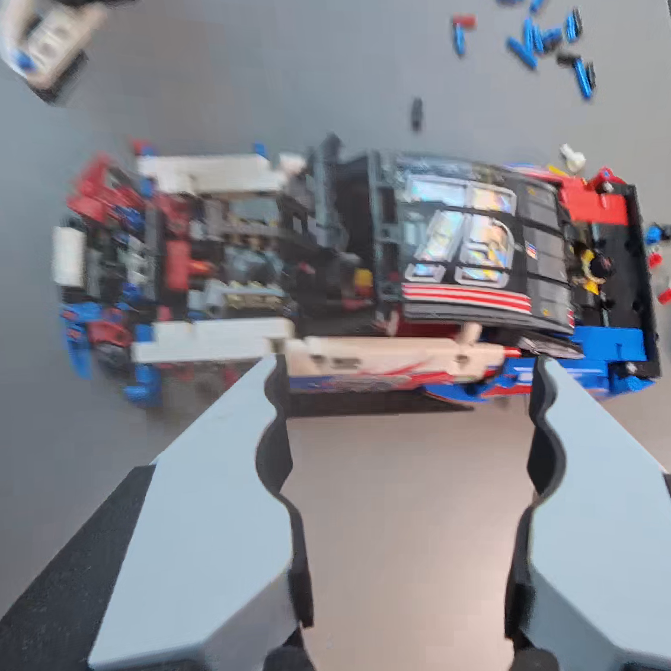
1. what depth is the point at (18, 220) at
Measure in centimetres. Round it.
Close to 26 cm.
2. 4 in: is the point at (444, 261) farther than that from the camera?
Yes
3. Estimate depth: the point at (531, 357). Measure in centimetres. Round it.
21 cm or so.
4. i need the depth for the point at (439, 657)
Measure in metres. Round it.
0.21 m from the camera.
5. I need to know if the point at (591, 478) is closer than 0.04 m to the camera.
No
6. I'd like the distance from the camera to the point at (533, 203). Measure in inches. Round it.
8 in or so.
